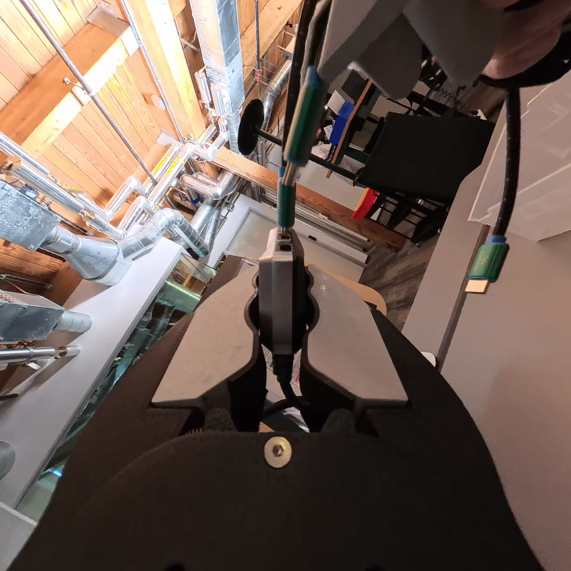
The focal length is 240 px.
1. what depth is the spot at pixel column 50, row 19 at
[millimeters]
1732 mm from the camera.
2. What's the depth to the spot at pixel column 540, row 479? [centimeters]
Roughly 23.2 cm.
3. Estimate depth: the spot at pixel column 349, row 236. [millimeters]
Its depth is about 4962 mm.
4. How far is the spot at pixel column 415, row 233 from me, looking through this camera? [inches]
99.9 in from the camera.
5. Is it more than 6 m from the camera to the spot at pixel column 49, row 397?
no
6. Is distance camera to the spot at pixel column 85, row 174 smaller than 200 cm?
no
